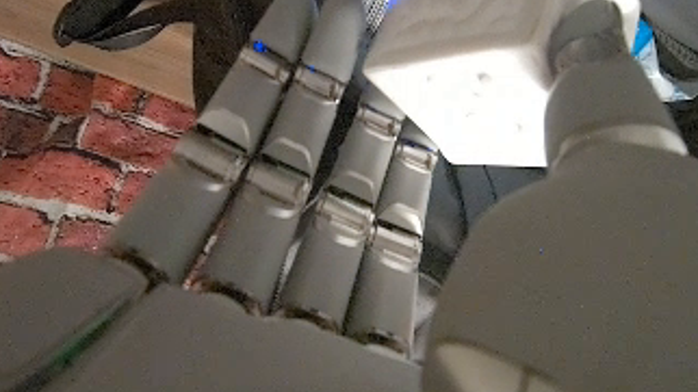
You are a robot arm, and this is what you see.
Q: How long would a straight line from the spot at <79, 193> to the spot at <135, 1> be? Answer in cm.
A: 29.4 centimeters
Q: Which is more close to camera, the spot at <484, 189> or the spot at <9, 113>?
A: the spot at <484, 189>
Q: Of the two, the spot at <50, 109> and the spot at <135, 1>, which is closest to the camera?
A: the spot at <135, 1>
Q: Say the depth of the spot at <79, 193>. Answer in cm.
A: 62.2 centimeters
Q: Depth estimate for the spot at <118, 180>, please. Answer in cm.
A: 64.3 centimeters
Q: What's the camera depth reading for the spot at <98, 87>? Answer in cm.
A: 66.7 centimeters
